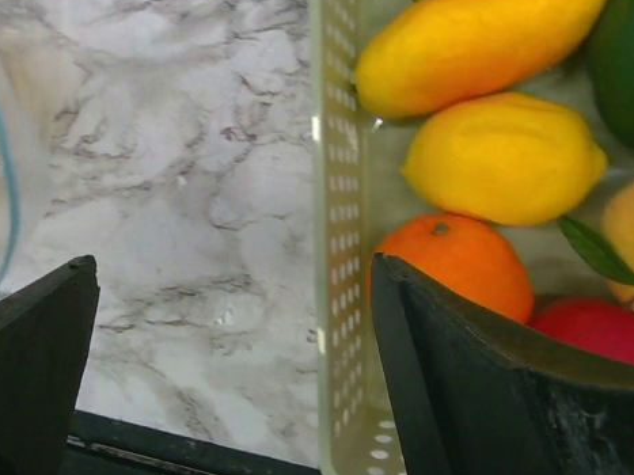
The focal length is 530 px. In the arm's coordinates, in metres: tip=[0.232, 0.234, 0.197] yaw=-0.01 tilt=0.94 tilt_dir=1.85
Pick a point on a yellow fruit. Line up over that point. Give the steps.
Yellow fruit: pixel (511, 158)
Going straight down, the gripper lands at: (325, 247)
Error right in the image ≈ 0.080 m
Error up in the image ≈ 0.039 m
Image right, in the arm's axes = (cos(yaw), sin(yaw)) = (cos(-0.01), sin(-0.01)) = (1.000, -0.010)
Image up, in the arm's axes = (-sin(yaw), cos(yaw)) = (0.010, 1.000)
Move = error right × image right + error up × image up = 0.080 × (1.000, -0.010) + 0.039 × (0.010, 1.000) = (0.080, 0.038) m
Goal = tip + move = (0.232, 0.234) + (0.080, 0.038) = (0.312, 0.272) m
Length of the move = √(0.080² + 0.038²) = 0.089 m
Lined up already (within 0.02 m)? 0.089 ≥ 0.02, so no
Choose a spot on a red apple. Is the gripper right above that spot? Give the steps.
Red apple: pixel (595, 326)
Going straight down, the gripper lands at: (325, 247)
Error right in the image ≈ 0.111 m
Error up in the image ≈ -0.034 m
Image right, in the arm's axes = (cos(yaw), sin(yaw)) = (cos(-0.01), sin(-0.01)) = (1.000, -0.010)
Image up, in the arm's axes = (-sin(yaw), cos(yaw)) = (0.010, 1.000)
Move = error right × image right + error up × image up = 0.111 × (1.000, -0.010) + (-0.034) × (0.010, 1.000) = (0.111, -0.035) m
Goal = tip + move = (0.232, 0.234) + (0.111, -0.035) = (0.343, 0.199) m
Length of the move = √(0.111² + (-0.035)²) = 0.116 m
Lined up (within 0.02 m)? 0.116 ≥ 0.02, so no
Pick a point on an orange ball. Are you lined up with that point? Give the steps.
Orange ball: pixel (459, 251)
Going straight down, the gripper lands at: (325, 247)
Error right in the image ≈ 0.058 m
Error up in the image ≈ -0.002 m
Image right, in the arm's axes = (cos(yaw), sin(yaw)) = (cos(-0.01), sin(-0.01)) = (1.000, -0.010)
Image up, in the arm's axes = (-sin(yaw), cos(yaw)) = (0.010, 1.000)
Move = error right × image right + error up × image up = 0.058 × (1.000, -0.010) + (-0.002) × (0.010, 1.000) = (0.058, -0.003) m
Goal = tip + move = (0.232, 0.234) + (0.058, -0.003) = (0.290, 0.231) m
Length of the move = √(0.058² + (-0.003)²) = 0.058 m
Lined up (within 0.02 m)? 0.058 ≥ 0.02, so no
